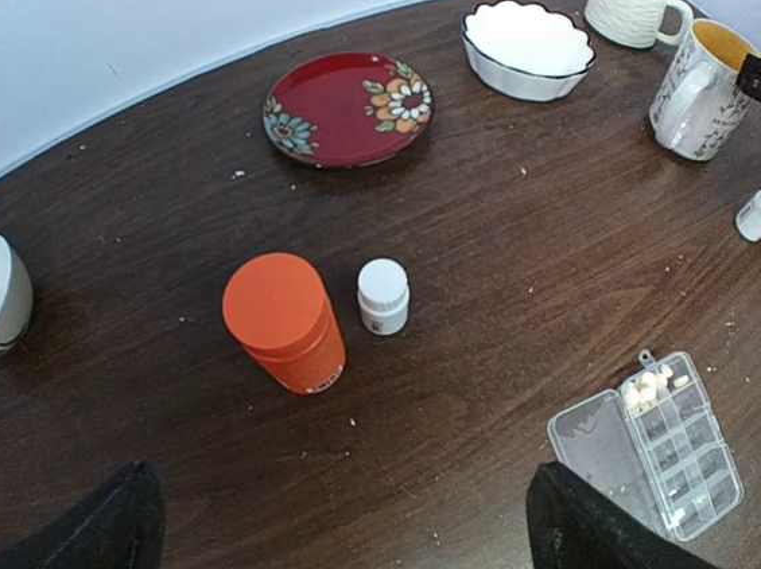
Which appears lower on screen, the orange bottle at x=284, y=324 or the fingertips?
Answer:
the fingertips
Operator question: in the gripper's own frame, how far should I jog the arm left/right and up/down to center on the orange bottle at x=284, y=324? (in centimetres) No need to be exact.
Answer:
3 centimetres to the left, 3 centimetres down
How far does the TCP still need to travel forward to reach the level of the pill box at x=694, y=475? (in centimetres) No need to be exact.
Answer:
around 9 centimetres
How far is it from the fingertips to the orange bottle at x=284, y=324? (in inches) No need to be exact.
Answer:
around 5 inches
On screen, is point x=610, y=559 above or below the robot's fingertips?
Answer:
below
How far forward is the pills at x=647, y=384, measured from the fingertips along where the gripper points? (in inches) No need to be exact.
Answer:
around 6 inches
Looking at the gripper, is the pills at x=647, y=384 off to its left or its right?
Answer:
right
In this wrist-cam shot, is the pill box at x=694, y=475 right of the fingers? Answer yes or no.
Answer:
yes
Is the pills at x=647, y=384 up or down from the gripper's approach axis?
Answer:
down
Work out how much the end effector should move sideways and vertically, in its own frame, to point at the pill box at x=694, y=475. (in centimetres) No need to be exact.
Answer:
25 centimetres to the right, 15 centimetres down
